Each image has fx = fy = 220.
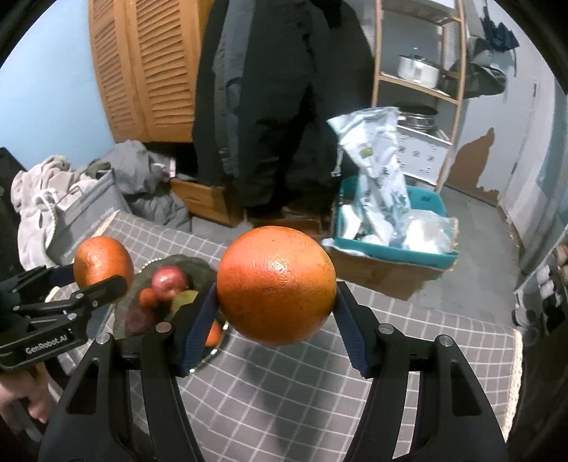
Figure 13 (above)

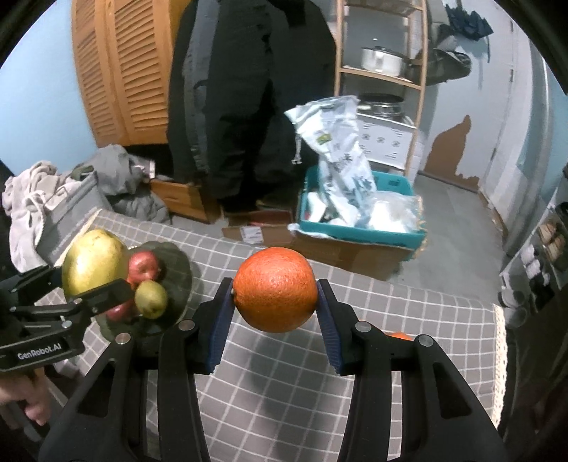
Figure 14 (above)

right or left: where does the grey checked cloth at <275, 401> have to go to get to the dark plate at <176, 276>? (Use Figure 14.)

Left

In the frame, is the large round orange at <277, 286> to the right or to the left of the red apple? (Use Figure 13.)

Right

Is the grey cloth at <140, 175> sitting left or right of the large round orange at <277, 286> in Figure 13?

Left

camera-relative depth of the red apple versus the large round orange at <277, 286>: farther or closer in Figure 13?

Farther

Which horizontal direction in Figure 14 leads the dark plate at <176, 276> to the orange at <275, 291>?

Right

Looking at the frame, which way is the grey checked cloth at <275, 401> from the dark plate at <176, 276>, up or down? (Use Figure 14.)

Down

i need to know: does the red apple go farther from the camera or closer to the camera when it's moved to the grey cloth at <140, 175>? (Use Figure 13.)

Farther

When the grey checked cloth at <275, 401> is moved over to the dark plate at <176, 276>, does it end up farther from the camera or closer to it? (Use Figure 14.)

Farther

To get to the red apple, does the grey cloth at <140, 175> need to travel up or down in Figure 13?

Down

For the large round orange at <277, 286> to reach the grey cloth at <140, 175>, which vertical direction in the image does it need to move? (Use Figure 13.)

Up

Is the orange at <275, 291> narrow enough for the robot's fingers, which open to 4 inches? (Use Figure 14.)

Yes

